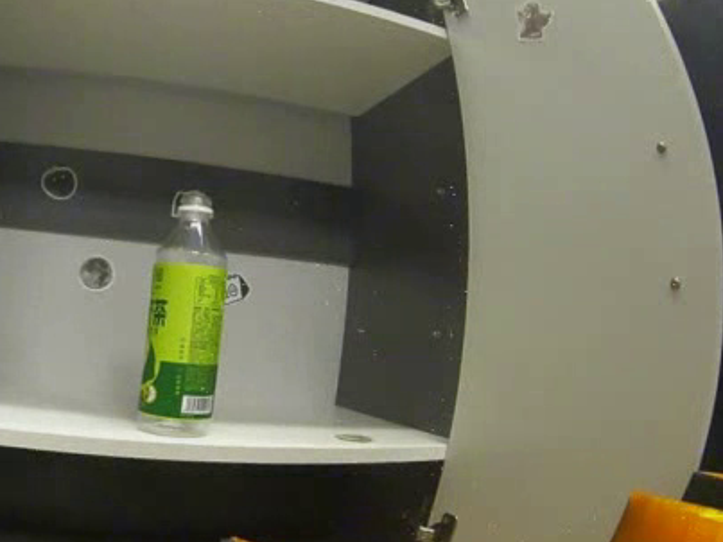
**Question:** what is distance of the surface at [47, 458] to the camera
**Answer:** 53.5 cm.

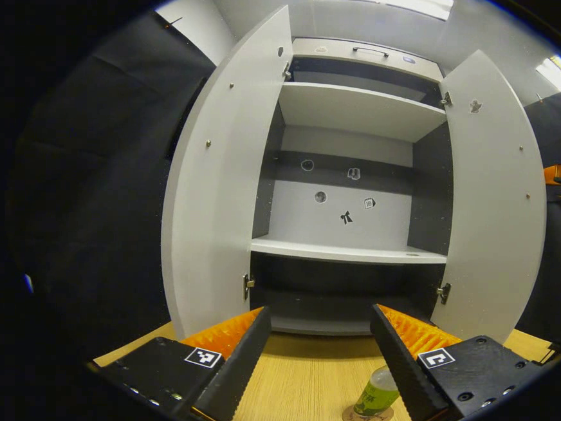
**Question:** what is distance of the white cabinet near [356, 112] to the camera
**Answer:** 51.6 cm.

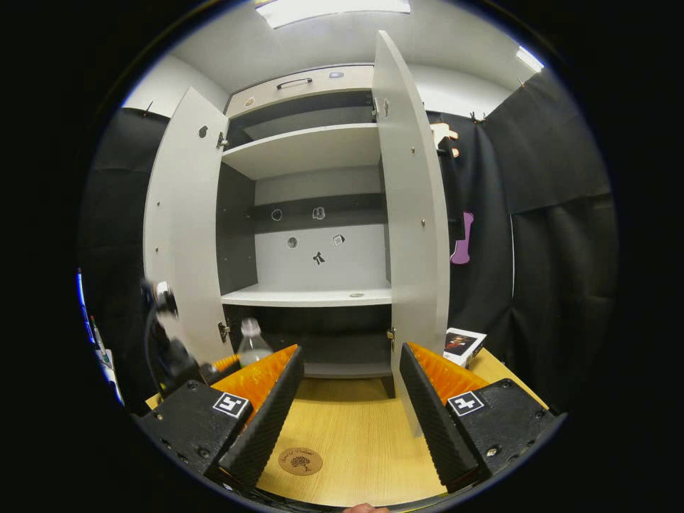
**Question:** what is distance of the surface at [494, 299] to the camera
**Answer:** 102.8 cm.

